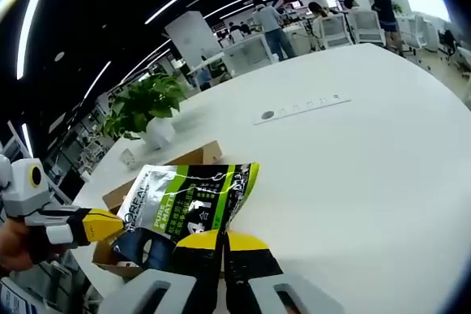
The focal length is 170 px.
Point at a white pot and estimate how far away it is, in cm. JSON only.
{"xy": [159, 135], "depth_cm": 68.0}
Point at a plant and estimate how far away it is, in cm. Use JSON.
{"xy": [150, 98], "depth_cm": 60.1}
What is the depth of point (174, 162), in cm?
45.0
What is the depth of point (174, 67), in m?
5.12
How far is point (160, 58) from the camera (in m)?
5.00
